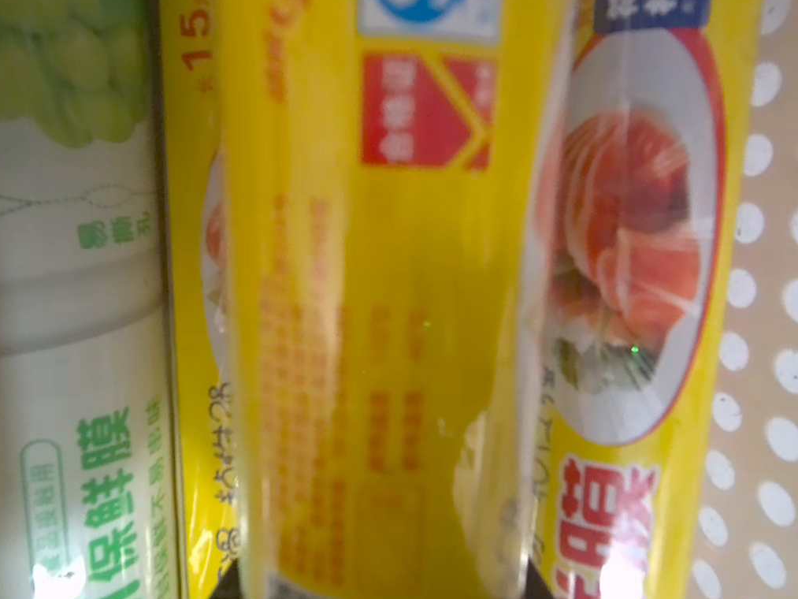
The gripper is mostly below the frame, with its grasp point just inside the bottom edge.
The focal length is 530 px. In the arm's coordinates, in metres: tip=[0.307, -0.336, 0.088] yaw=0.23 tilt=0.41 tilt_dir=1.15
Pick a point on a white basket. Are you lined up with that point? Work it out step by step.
White basket: pixel (788, 306)
Going straight down, the gripper lands at: (381, 582)
Gap right in the image ≈ 0.099 m
Gap up in the image ≈ 0.041 m
Image right, in the arm's axes = (cos(yaw), sin(yaw)) = (cos(0.23), sin(0.23)) = (0.974, 0.228)
Image up, in the arm's axes = (-sin(yaw), cos(yaw)) = (-0.228, 0.974)
Move = gap right × image right + gap up × image up = 0.099 × (0.974, 0.228) + 0.041 × (-0.228, 0.974) = (0.087, 0.063) m
Target = tip + move = (0.307, -0.336) + (0.087, 0.063) = (0.394, -0.273) m
Length of the move = √(0.087² + 0.063²) = 0.107 m
Lined up (within 0.02 m)? 0.107 ≥ 0.02, so no
